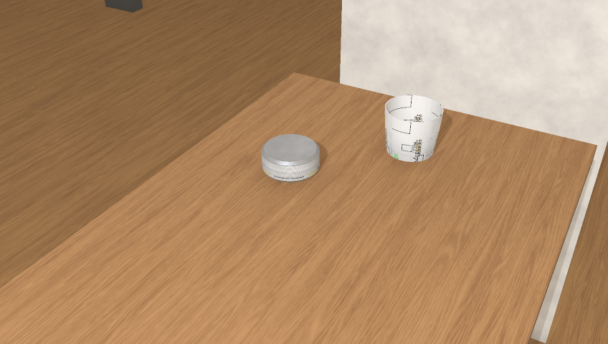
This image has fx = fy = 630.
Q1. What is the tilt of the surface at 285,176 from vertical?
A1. 0 degrees.

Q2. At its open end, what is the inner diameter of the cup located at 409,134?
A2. 0.083 m.

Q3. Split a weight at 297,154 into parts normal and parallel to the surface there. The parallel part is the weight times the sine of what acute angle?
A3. 0 degrees.

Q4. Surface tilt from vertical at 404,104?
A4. 4 degrees.

